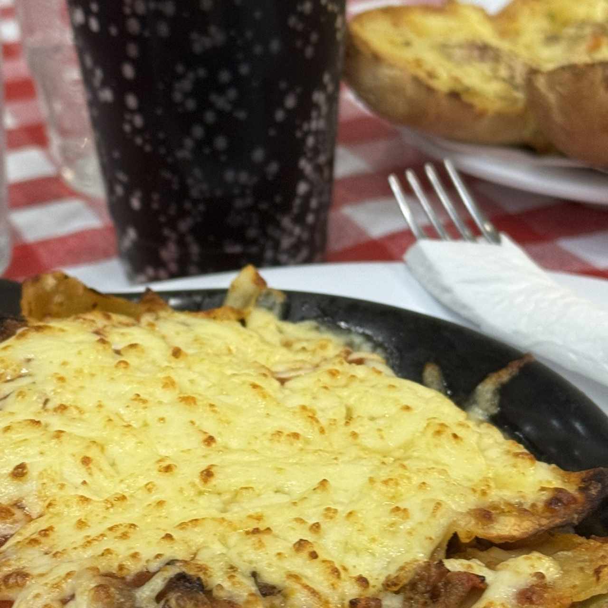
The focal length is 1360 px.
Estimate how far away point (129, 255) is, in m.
0.44
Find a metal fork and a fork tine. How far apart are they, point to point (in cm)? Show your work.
Metal fork: pixel (445, 202), depth ≈ 42.8 cm
Fork tine: pixel (472, 205), depth ≈ 42.4 cm
Difference across the image ≈ 0.8 cm
Depth difference = 42.8 − 42.4 = 0.4 cm
Total distance = √(difference across the image² + depth difference²) = √(0.8² + 0.4²) = 0.9 cm
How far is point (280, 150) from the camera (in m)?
0.41
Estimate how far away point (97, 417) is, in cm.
31.4
